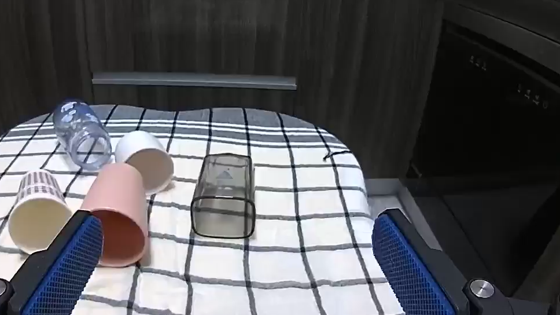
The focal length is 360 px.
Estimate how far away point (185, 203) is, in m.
0.425
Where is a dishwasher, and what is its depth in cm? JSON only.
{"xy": [516, 107], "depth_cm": 56.2}
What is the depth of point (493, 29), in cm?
62.8
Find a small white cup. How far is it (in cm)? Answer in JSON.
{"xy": [140, 149], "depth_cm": 40.9}
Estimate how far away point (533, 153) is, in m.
0.505
